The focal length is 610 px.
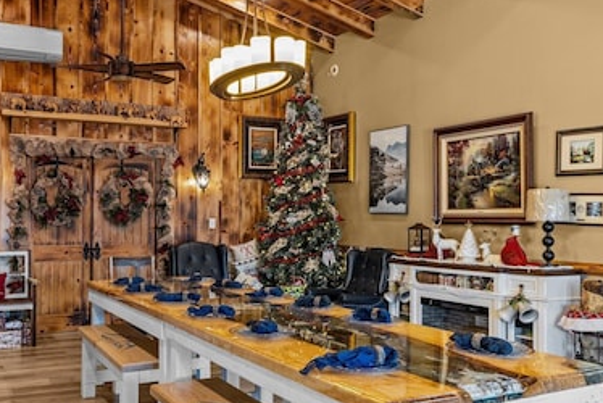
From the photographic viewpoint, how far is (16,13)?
672cm

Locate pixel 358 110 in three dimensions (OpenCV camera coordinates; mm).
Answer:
(688, -1122, 7697)

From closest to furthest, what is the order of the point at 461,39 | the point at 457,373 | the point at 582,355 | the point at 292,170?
the point at 457,373 < the point at 582,355 < the point at 461,39 < the point at 292,170

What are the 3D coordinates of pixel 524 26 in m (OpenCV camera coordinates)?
(1.95, -1.54, 5.68)

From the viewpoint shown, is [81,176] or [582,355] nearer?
[582,355]

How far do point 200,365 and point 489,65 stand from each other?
3.92 metres

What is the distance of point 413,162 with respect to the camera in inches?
271

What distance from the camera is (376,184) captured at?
290 inches

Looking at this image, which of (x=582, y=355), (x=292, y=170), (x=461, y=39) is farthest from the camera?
(x=292, y=170)

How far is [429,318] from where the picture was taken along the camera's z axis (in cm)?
608

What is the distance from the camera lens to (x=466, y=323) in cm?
568

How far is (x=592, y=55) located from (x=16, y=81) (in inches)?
227

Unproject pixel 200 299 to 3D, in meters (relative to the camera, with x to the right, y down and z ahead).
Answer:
(-0.59, 0.57, 3.50)

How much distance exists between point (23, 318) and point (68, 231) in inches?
48.4

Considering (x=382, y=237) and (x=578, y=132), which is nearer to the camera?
(x=578, y=132)

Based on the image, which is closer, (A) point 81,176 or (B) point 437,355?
(B) point 437,355

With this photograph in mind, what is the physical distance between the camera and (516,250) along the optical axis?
5260mm

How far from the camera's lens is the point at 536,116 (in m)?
5.60

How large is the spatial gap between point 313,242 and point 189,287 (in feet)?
10.7

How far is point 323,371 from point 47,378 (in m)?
3.82

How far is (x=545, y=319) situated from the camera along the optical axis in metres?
4.98

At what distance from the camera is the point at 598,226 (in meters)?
5.11

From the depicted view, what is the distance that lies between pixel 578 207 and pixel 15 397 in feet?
15.3
